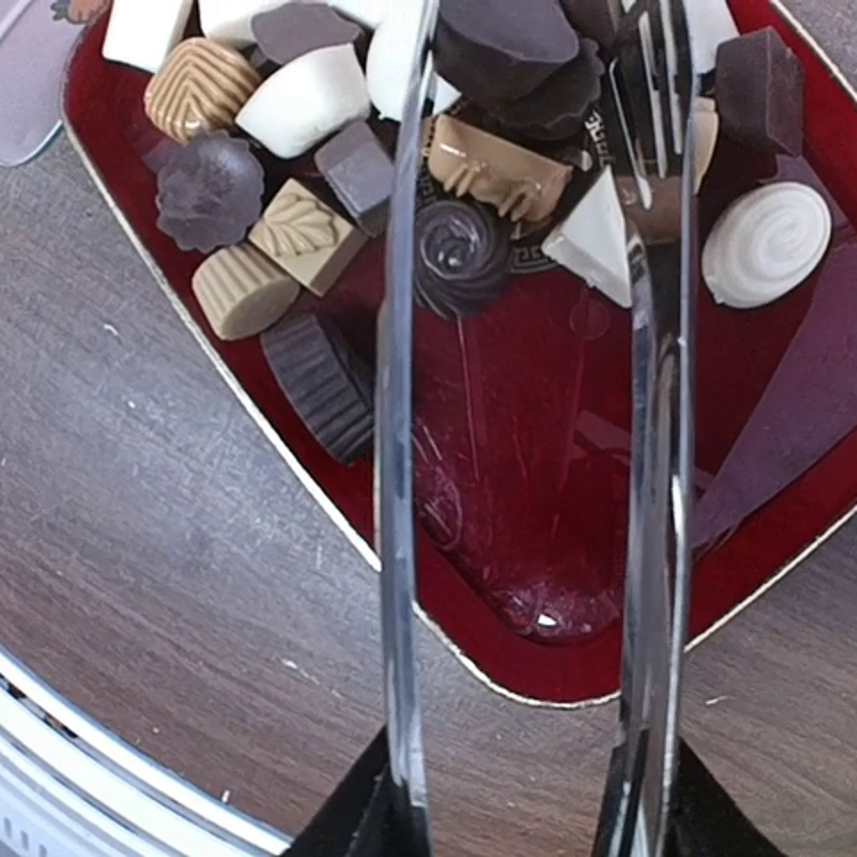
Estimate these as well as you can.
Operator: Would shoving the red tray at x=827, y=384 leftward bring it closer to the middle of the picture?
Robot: Yes.
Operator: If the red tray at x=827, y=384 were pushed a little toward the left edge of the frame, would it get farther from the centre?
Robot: No.
